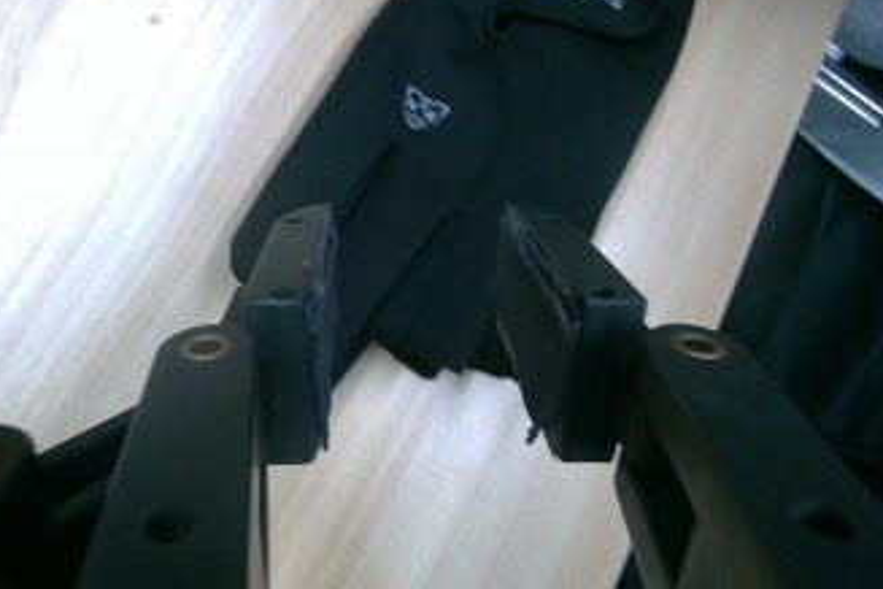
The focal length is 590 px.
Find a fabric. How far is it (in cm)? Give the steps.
Location: (484, 109)
Opposite edges: (348, 63), (600, 210)
Size in the image = √((600 − 348)² + (210 − 63)²) = 292 px
True size ≈ 10.3 cm
Distance = focal length × true size / size in the image = 590 × 10.3 / 292 = 20.8 cm
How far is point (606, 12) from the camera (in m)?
0.205
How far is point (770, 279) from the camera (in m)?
0.269
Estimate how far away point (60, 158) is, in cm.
18.8
